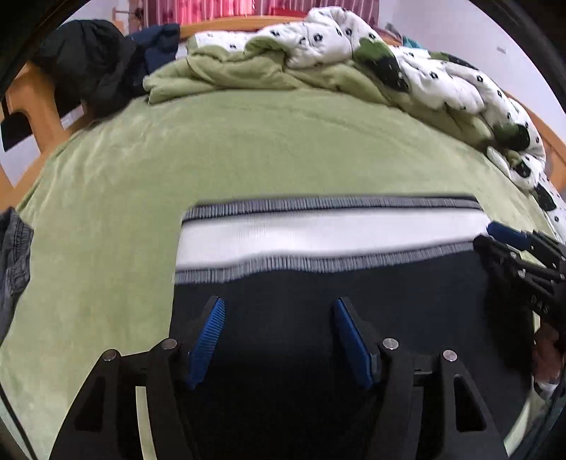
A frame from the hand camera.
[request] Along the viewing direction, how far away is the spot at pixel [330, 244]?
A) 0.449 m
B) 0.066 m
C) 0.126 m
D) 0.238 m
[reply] C) 0.126 m
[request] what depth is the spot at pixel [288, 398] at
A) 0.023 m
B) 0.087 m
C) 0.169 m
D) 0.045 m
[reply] B) 0.087 m
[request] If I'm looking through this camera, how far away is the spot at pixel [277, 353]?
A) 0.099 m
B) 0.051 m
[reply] A) 0.099 m
